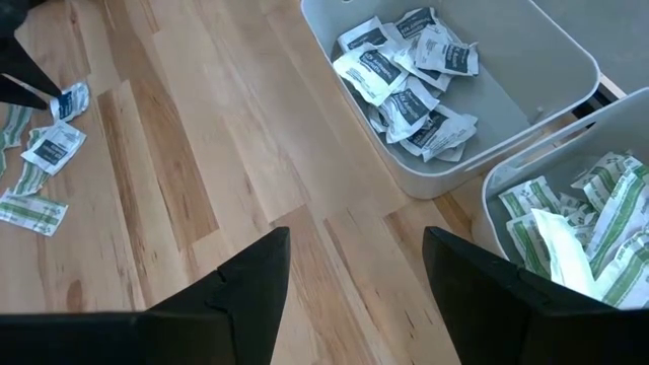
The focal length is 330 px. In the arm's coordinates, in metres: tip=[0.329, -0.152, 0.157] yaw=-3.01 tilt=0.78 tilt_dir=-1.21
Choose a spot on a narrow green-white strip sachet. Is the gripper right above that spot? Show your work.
Narrow green-white strip sachet: at (30, 212)
Spot straight below the gripper: (390, 285)
Offset right in the picture ≈ -0.373 m
Offset up in the picture ≈ 0.080 m
Picture right, in the arm's axes = (cos(yaw), sin(yaw)) = (cos(-3.01), sin(-3.01)) = (-0.991, -0.131)
Picture up, in the arm's axes = (-sin(yaw), cos(yaw)) = (0.131, -0.991)
Move = offset right × picture right + offset up × picture up = -0.373 × (-0.991, -0.131) + 0.080 × (0.131, -0.991) = (0.380, -0.030) m
New position = tip + move = (0.329, -0.152) + (0.380, -0.030) = (0.709, -0.182) m
Length of the move = √(0.380² + (-0.030)²) = 0.381 m
Lined up (within 0.02 m)? 0.381 ≥ 0.02, so no
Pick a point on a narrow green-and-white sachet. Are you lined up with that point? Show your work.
Narrow green-and-white sachet: at (623, 280)
Spot straight below the gripper: (390, 285)
Offset right in the picture ≈ 0.137 m
Offset up in the picture ≈ -0.005 m
Picture right, in the arm's axes = (cos(yaw), sin(yaw)) = (cos(-3.01), sin(-3.01)) = (-0.991, -0.131)
Picture up, in the arm's axes = (-sin(yaw), cos(yaw)) = (0.131, -0.991)
Move = offset right × picture right + offset up × picture up = 0.137 × (-0.991, -0.131) + (-0.005) × (0.131, -0.991) = (-0.136, -0.013) m
New position = tip + move = (0.329, -0.152) + (-0.136, -0.013) = (0.193, -0.165) m
Length of the move = √((-0.136)² + (-0.013)²) = 0.137 m
Lined up (within 0.02 m)? 0.137 ≥ 0.02, so no
